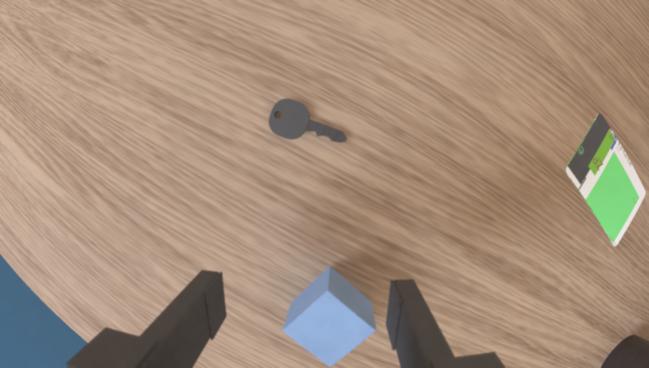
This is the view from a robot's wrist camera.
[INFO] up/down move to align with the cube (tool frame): 0.6 inches down.
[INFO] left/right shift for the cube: 0.4 inches right.
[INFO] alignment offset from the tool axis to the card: 8.0 inches right, 1.9 inches up.
